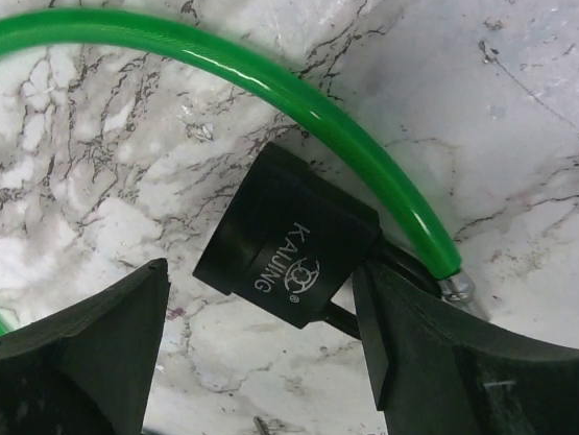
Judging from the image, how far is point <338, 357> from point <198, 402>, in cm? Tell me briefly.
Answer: The estimated distance from point <198, 402> to point <338, 357> is 11.0 cm.
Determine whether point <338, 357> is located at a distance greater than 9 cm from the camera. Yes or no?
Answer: Yes.
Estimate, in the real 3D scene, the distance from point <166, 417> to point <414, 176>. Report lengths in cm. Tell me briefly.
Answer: Taking depth into account, point <166, 417> and point <414, 176> are 24.0 cm apart.
